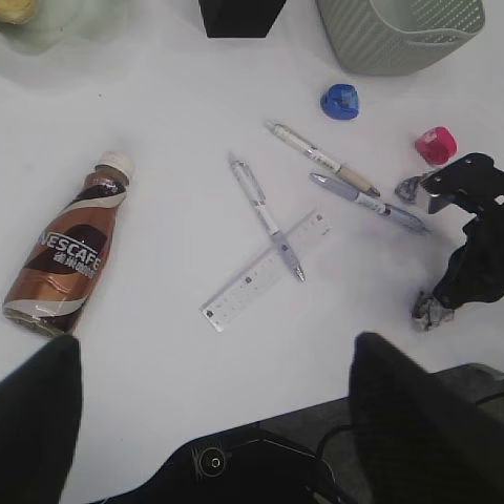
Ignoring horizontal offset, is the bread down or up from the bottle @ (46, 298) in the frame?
up
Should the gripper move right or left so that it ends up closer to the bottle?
left
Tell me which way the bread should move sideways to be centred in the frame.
right
